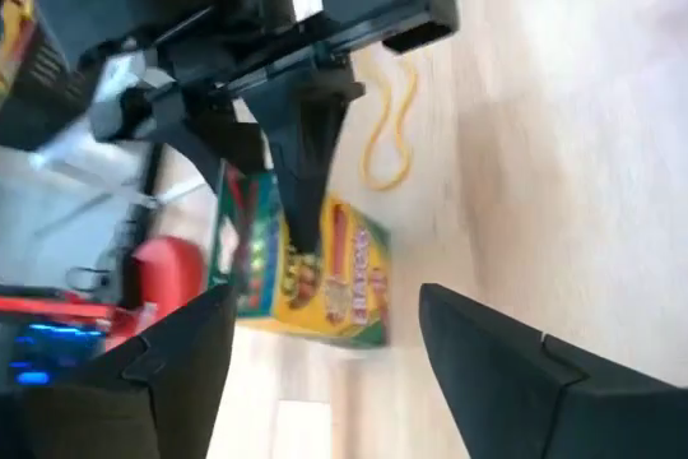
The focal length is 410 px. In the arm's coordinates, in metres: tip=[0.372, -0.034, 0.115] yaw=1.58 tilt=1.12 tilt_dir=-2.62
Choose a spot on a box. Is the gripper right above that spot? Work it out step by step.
Box: pixel (356, 283)
Going straight down, the gripper lands at: (515, 376)
Offset right in the picture ≈ -0.051 m
Offset up in the picture ≈ 0.048 m
Picture right, in the arm's axes = (cos(yaw), sin(yaw)) = (cos(1.58), sin(1.58)) = (-0.009, 1.000)
Picture up, in the arm's axes = (-sin(yaw), cos(yaw)) = (-1.000, -0.009)
Move = offset right × picture right + offset up × picture up = -0.051 × (-0.009, 1.000) + 0.048 × (-1.000, -0.009) = (-0.048, -0.051) m
Goal = tip + move = (0.372, -0.034) + (-0.048, -0.051) = (0.324, -0.085) m
Distance to move = √((-0.048)² + (-0.051)²) = 0.070 m
Lined up (within 0.02 m)? 0.070 ≥ 0.02, so no
